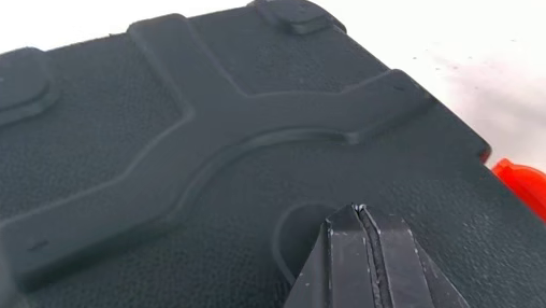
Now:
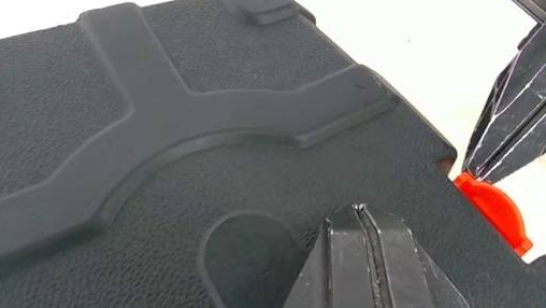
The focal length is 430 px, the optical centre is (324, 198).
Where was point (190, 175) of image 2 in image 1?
[255, 167]
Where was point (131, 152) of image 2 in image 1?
[197, 148]
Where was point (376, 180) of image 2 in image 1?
[427, 169]
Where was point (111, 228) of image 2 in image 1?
[189, 217]
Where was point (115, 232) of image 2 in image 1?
[193, 220]
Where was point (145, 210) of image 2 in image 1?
[218, 200]
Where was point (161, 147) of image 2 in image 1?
[225, 142]
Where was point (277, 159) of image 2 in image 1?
[333, 153]
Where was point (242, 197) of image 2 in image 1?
[306, 187]
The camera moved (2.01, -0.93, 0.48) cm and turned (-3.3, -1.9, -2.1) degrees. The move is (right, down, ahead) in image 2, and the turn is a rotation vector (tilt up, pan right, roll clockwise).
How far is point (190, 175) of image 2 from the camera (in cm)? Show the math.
Match in image 1: (255, 167)
Lens distortion: small
Corrected for the turn = (255, 167) rotated by (3.3, 1.9, 2.1) degrees = (271, 140)
Parallax in x = 271 − 190 = 81 px
Pixels from centre = 271 − 324 = -53 px
Depth = (focal length × move right − pixels from centre × move ahead) / parallax = (430 × 2.01 − (-53) × 0.48) / 81 = (864.3 − (-25.44)) / 81 = 889.74 / 81 = 11.0 cm
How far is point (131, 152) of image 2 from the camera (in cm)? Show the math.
Match in image 1: (197, 148)
Lens distortion: small
Corrected for the turn = (197, 148) rotated by (3.3, 1.9, 2.1) degrees = (214, 119)
Parallax in x = 214 − 131 = 83 px
Pixels from centre = 214 − 324 = -110 px
Depth = (focal length × move right − pixels from centre × move ahead) / parallax = (430 × 2.01 − (-110) × 0.48) / 83 = (864.3 − (-52.8)) / 83 = 917.1 / 83 = 11.0 cm
